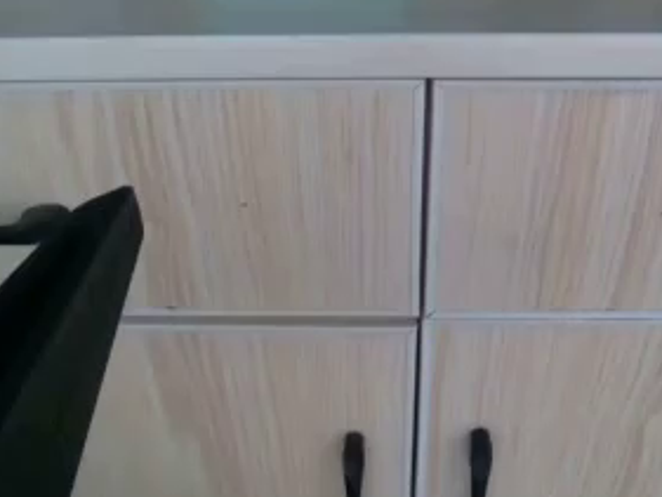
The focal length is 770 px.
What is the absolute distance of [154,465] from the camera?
0.49 m

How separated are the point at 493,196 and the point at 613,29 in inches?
3.45

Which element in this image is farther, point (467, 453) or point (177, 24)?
point (467, 453)

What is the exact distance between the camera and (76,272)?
0.334ft

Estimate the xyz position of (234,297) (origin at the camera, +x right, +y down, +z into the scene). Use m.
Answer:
(-0.048, 0.025, 0.393)

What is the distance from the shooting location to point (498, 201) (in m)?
0.34

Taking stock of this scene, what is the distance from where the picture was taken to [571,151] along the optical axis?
1.072 feet

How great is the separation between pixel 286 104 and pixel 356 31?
0.139 ft

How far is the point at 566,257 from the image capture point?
364 mm

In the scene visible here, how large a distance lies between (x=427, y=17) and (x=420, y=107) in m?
0.04

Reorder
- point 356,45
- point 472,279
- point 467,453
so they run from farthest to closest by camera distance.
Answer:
1. point 467,453
2. point 472,279
3. point 356,45

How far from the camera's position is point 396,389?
1.410ft

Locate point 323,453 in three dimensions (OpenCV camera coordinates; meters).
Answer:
(-0.003, 0.125, 0.472)

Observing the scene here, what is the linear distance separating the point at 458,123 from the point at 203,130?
0.11m

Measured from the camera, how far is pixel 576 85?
1.008 feet

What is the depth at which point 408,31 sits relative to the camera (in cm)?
30.1

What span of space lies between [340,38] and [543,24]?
8.2 centimetres

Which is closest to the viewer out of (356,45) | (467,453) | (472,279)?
(356,45)

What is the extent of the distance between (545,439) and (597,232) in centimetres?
15.8

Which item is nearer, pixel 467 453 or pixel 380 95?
pixel 380 95

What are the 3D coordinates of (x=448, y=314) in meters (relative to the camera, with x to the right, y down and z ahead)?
(0.061, 0.034, 0.392)

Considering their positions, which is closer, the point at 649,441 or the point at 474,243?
the point at 474,243

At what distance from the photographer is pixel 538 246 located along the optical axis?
1.184 feet
